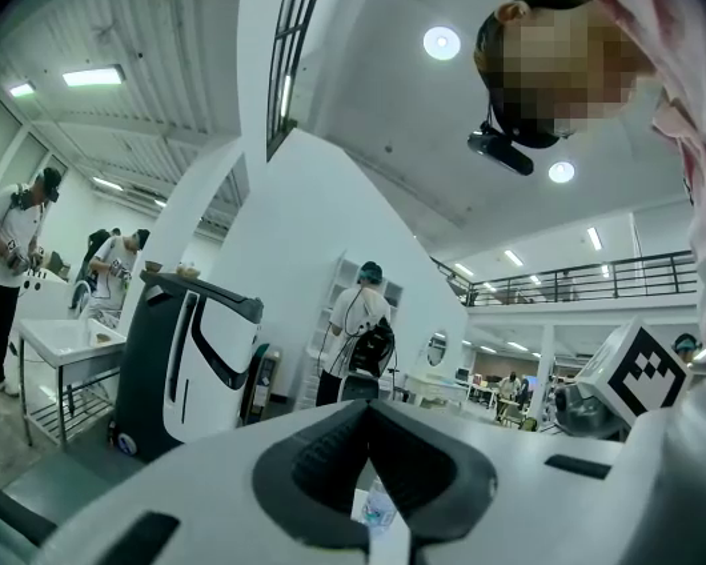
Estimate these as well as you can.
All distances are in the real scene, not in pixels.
Give an estimate of the distance between pixel (382, 157) and pixel (486, 269). Roughly is fine. -> It comes to 5.5 m.
I'd like the distance from the camera to pixel (337, 264). Roughly is fine. -> It's roughly 2.4 m from the lens.
How far back from the lens is pixel (436, 279)? Roughly is fine. -> It's roughly 3.1 m from the lens.
Compared with pixel (243, 412), is pixel (486, 269) closer to the camera? Yes or no? -> No.
Can you tell how far pixel (382, 157) is from the camera? Roughly is fine. -> Somewhere near 5.2 m.
From where this photo was taken, how far away is pixel (461, 319)? Roughly is fine. -> I'd estimate 3.2 m.
Estimate the camera's range to pixel (243, 153). Roughly is fine. -> Close to 1.7 m.
